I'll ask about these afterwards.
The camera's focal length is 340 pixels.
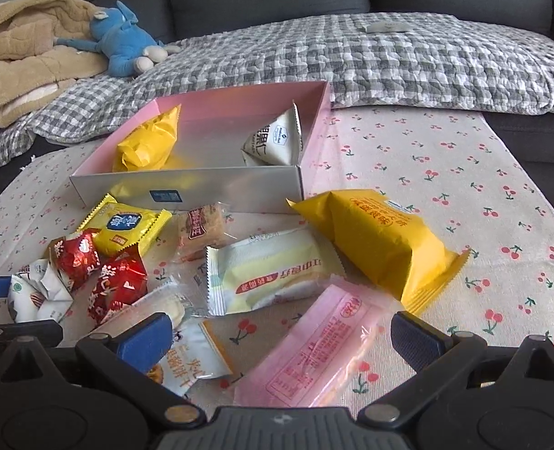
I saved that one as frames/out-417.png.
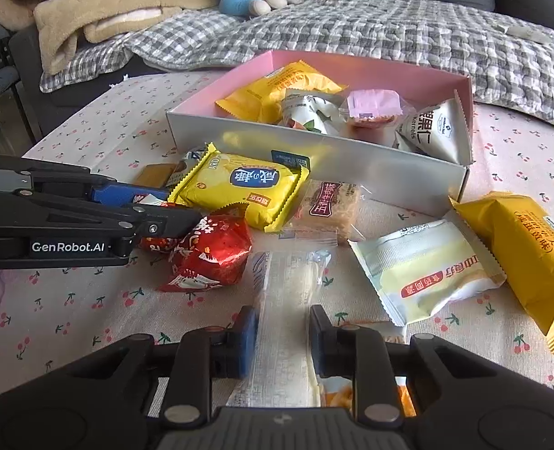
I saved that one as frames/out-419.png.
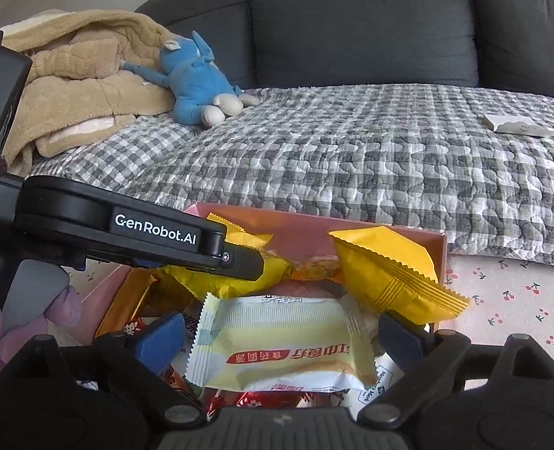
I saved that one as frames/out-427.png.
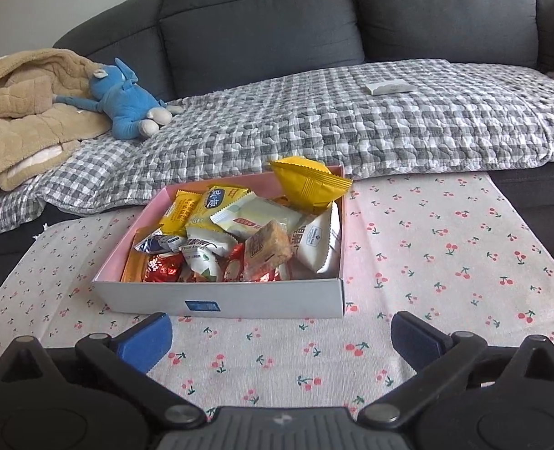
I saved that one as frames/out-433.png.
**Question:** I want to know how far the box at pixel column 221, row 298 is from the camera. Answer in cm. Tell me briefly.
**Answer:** It's about 28.4 cm away.

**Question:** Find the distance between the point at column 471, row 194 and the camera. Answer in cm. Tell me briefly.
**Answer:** 37.8 cm from the camera.

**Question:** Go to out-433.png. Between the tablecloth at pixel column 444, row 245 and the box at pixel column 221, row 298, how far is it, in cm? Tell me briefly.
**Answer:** ~22.6 cm

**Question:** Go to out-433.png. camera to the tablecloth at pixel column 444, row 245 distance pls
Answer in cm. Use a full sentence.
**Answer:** The camera is 31.8 cm from the tablecloth at pixel column 444, row 245.

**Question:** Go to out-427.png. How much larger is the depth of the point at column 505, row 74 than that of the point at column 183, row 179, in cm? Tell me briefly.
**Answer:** Estimated 15.1 cm.

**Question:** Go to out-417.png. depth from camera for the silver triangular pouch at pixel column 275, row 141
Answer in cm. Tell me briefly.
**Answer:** Roughly 26.8 cm.

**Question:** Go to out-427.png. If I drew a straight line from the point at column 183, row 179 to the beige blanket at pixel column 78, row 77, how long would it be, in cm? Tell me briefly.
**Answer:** About 61.2 cm apart.

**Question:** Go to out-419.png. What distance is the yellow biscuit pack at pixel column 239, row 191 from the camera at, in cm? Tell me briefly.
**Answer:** 22.5 cm or so.

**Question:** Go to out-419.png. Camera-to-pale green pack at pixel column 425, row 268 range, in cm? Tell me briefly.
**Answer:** It's about 17.6 cm away.

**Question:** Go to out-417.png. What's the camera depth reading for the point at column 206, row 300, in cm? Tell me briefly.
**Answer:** 21.7 cm, roughly.

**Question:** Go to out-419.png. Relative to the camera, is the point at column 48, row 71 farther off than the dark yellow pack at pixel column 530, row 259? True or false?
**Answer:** True.

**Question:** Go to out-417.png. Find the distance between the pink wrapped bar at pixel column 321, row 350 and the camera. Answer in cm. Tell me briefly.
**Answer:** It's 15.1 cm away.

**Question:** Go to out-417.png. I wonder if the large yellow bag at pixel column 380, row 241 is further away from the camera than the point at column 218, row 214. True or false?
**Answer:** False.

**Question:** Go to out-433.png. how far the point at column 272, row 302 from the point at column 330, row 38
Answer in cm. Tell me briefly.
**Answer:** About 80.6 cm, straight-line.

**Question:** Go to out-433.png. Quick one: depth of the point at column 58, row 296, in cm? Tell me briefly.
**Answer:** It's about 38.8 cm away.

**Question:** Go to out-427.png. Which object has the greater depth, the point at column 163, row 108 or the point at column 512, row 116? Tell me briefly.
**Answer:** That's the point at column 163, row 108.

